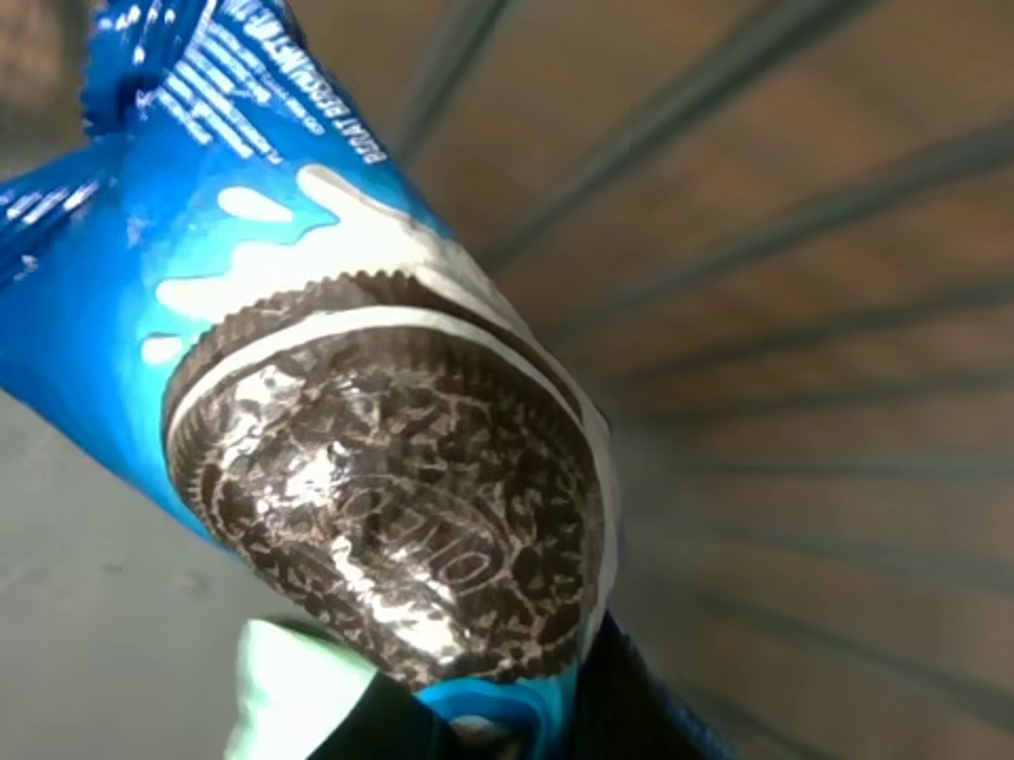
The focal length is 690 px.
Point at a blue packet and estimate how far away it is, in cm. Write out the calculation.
Position in the image: (210, 288)
Endpoints: (78, 150), (615, 546)
Span in the image = sqrt((615 - 78)^2 + (546 - 150)^2) = 667 px
Real span ≈ 7.9 cm
Distance = focal length * real span / span in the image = 690 * 7.9 / 667 = 8.2 cm
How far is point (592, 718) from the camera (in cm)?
6.1
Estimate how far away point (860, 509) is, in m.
0.222
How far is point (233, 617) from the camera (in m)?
0.235
